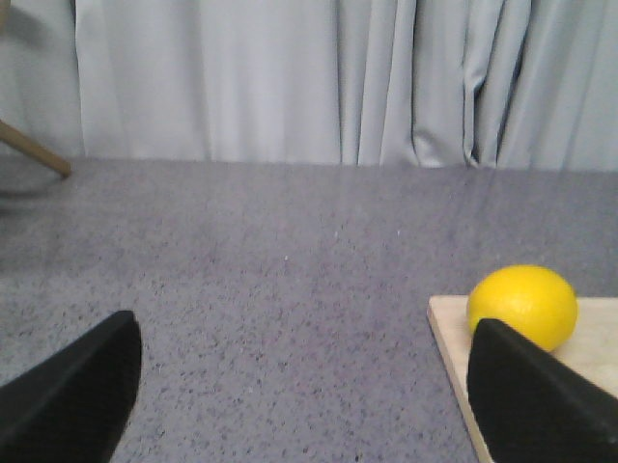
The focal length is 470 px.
Align with the lemon: left or right?
Answer: right
remaining end effector advance to the lemon in mm?
Answer: about 189 mm
